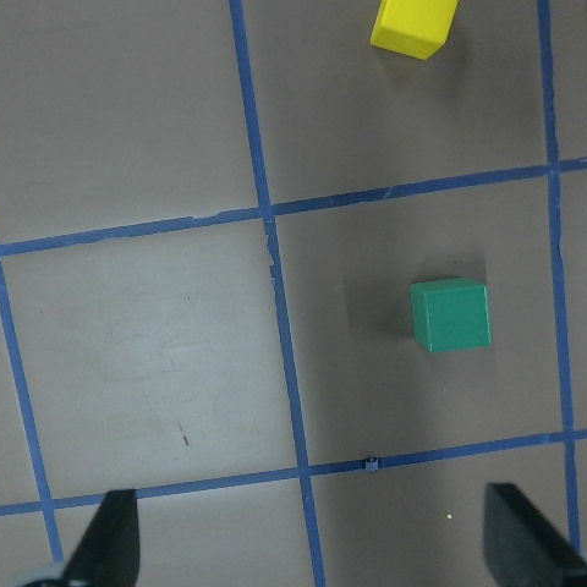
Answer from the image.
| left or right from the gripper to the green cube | Right |
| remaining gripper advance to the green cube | 11.2 inches |
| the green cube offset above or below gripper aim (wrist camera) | Up 0.5 inches |
